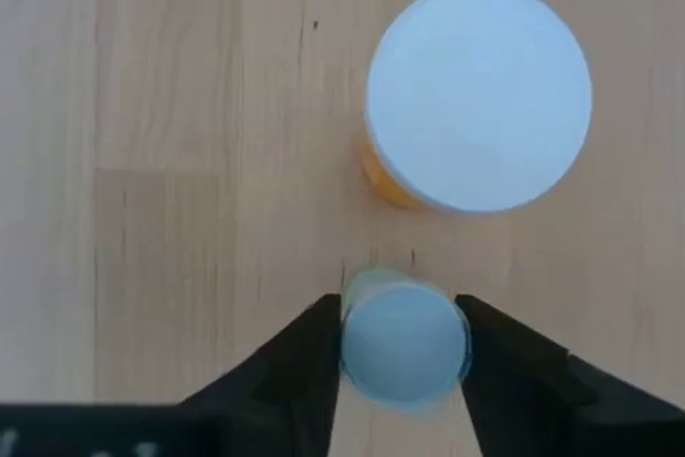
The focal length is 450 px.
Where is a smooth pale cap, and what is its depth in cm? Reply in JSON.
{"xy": [402, 343], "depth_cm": 8.9}
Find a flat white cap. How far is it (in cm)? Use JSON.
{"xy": [481, 102], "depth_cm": 8.6}
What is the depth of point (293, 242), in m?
0.15
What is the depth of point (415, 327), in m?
0.09
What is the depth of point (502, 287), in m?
0.15
